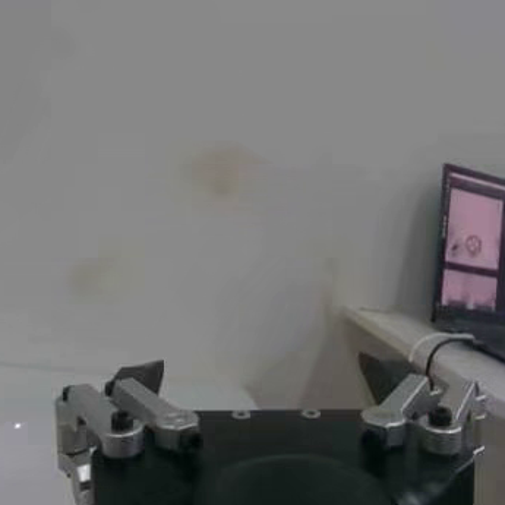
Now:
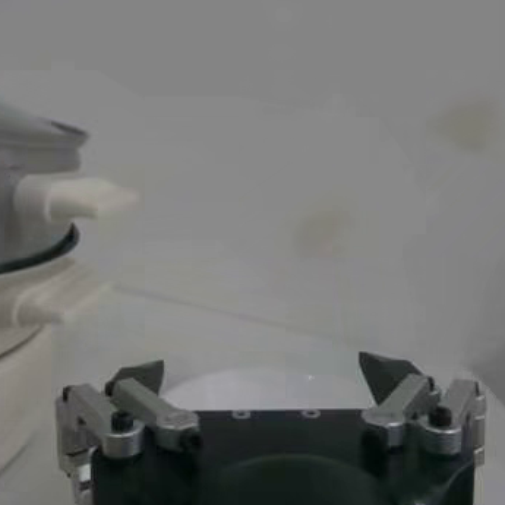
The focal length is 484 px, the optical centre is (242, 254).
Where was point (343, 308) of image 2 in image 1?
[121, 347]
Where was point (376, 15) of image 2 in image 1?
[124, 76]
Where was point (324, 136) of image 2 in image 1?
[85, 187]
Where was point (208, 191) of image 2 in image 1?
out of view
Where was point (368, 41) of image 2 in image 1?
[118, 100]
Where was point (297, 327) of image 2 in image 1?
[77, 371]
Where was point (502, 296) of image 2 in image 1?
[264, 321]
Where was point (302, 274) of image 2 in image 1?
[76, 319]
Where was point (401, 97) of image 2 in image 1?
[155, 150]
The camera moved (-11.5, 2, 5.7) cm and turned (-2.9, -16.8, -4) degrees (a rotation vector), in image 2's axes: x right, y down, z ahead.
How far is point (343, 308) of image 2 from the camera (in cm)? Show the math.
In image 1: (121, 347)
Lens distortion: small
With the camera's turn undone = (121, 347) rotated by (2.9, 16.8, 4) degrees = (261, 316)
Shift in x = 261 - 343 = -82 px
Pixels from centre = 261 - 242 = 19 px
Depth = (focal length × move right - pixels from centre × move ahead) / shift = (484 × (-11.5) - 19 × 5.7) / (-82) = (-5566 - 108.3) / (-82) = -5674.3 / (-82) = 69.2 cm
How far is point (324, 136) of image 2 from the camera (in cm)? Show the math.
In image 1: (85, 187)
Lens distortion: small
With the camera's turn undone = (85, 187) rotated by (2.9, 16.8, 4) degrees = (237, 160)
Shift in x = 237 - 324 = -87 px
Pixels from centre = 237 - 242 = -5 px
Depth = (focal length × move right - pixels from centre × move ahead) / shift = (484 × (-11.5) - (-5) × 5.7) / (-87) = (-5566 - (-28.5)) / (-87) = -5537.5 / (-87) = 63.6 cm
